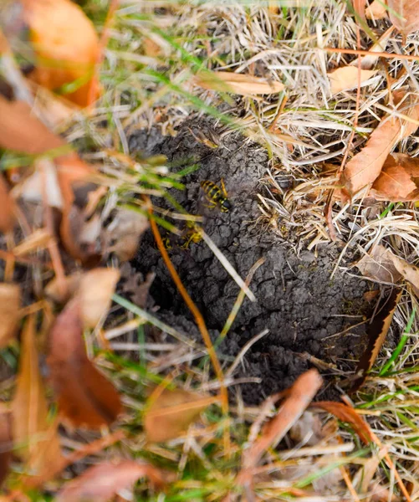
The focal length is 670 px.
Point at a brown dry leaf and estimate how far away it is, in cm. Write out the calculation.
Pixel: (33, 411)
Edges: (28, 317), (40, 474)
Size in pixels = sqrt((40 - 28)^2 + (474 - 317)^2) = 157 px
Real size ≈ 4.7 cm
Depth = focal length * real size / size in pixels = 670 * 4.7 / 157 = 20.1 cm
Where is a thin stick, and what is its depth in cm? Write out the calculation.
Pixel: (197, 320)
Edges: (147, 197), (227, 453)
Size in pixels = sqrt((227 - 147)^2 + (453 - 197)^2) = 268 px
Real size ≈ 8.9 cm
Depth = focal length * real size / size in pixels = 670 * 8.9 / 268 = 22.2 cm
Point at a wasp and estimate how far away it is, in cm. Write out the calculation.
Pixel: (216, 195)
Edges: (205, 181), (228, 210)
Size in pixels = sqrt((228 - 205)^2 + (210 - 181)^2) = 37 px
Real size ≈ 1.5 cm
Depth = focal length * real size / size in pixels = 670 * 1.5 / 37 = 27.2 cm
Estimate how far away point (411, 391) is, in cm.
24.0
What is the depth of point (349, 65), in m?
0.253
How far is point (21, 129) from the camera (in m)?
0.200
